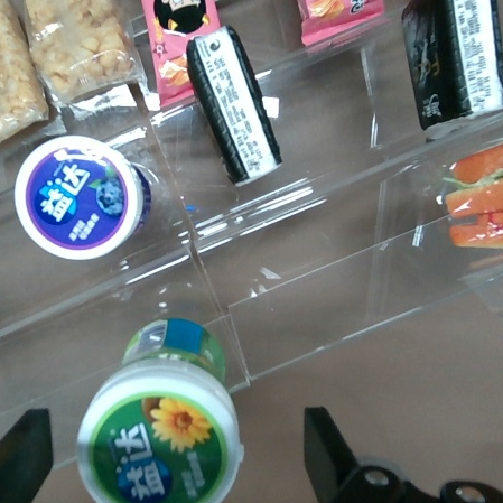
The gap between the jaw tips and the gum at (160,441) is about 0.017 meters.
